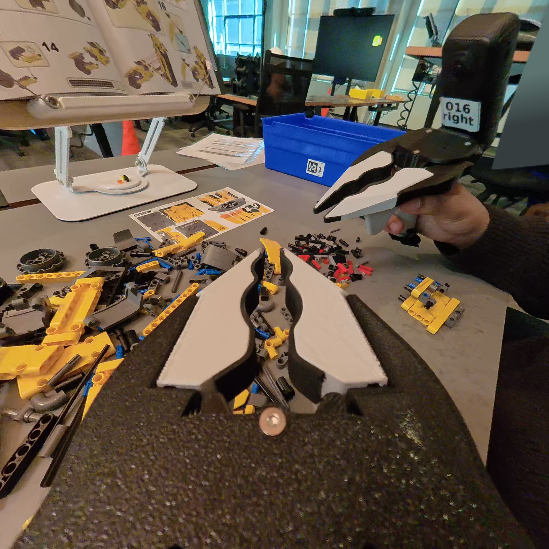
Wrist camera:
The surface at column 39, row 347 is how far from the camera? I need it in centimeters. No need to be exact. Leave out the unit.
17
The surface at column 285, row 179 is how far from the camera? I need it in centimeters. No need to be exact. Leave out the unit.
53
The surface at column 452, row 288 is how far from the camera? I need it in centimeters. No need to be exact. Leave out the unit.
29
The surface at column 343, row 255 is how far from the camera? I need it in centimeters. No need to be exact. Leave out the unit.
32
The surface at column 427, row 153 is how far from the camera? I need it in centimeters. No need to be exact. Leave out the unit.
22
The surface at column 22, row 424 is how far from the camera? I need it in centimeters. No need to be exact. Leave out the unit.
15
